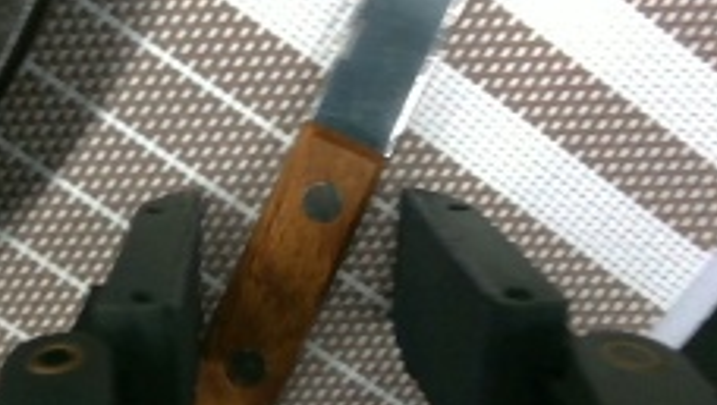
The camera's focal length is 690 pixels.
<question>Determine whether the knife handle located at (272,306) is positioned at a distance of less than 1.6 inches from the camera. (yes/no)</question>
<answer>No.</answer>
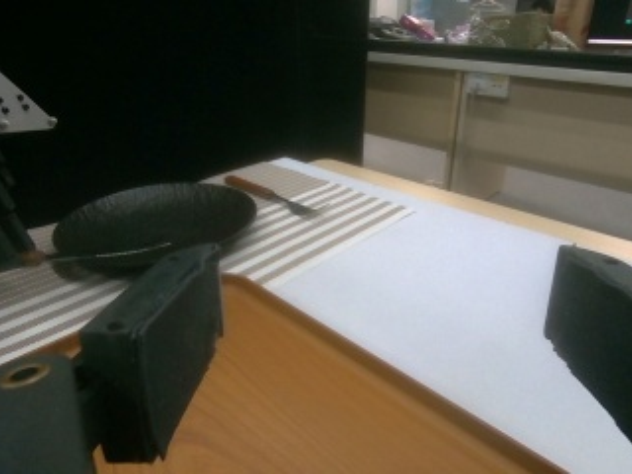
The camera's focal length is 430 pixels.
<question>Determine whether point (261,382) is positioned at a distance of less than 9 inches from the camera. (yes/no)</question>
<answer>No.</answer>
